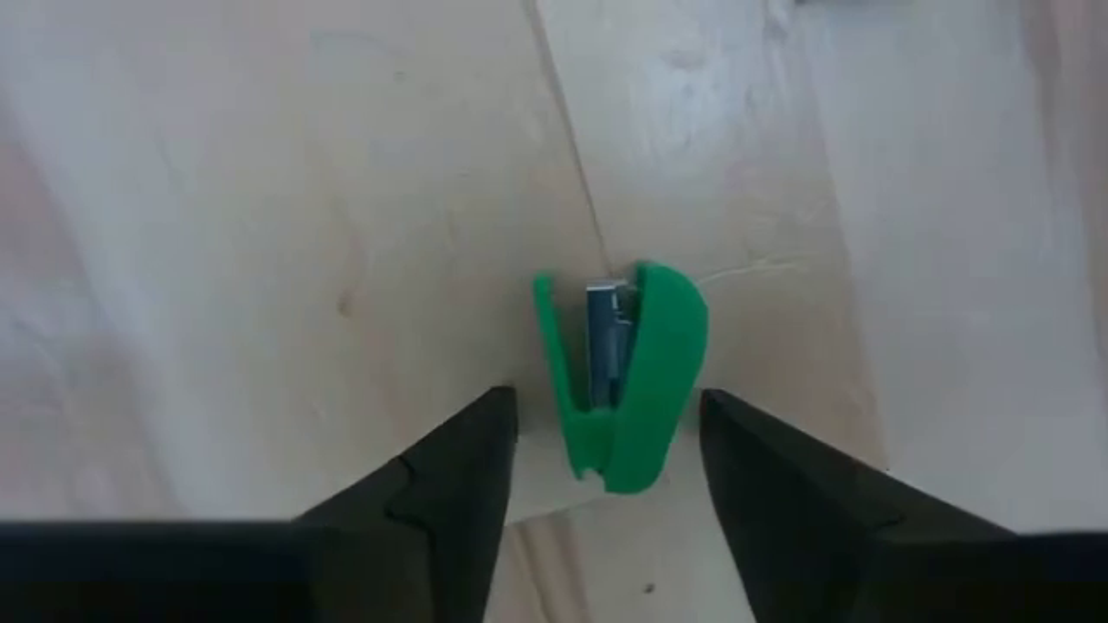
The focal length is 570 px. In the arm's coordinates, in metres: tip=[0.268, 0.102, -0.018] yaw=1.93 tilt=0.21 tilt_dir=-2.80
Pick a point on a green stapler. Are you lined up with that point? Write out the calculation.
Green stapler: at (625, 374)
Spot straight below the gripper: (610, 408)
Gap right in the picture ≈ 0.000 m
Gap up in the picture ≈ 0.011 m
Picture right, in the arm's axes = (cos(yaw), sin(yaw)) = (cos(1.93), sin(1.93)) = (-0.352, 0.936)
Picture up, in the arm's axes = (-sin(yaw), cos(yaw)) = (-0.936, -0.352)
Move = gap right * picture right + gap up * picture up = 0.000 * (-0.352, 0.936) + 0.011 * (-0.936, -0.352) = (-0.010, -0.004) m
New position = tip + move = (0.268, 0.102) + (-0.010, -0.004) = (0.258, 0.098) m
Length of the move = sqrt((-0.010)^2 + (-0.004)^2) = 0.011 m
Lined up (within 0.02 m)? 0.011 < 0.02, so yes
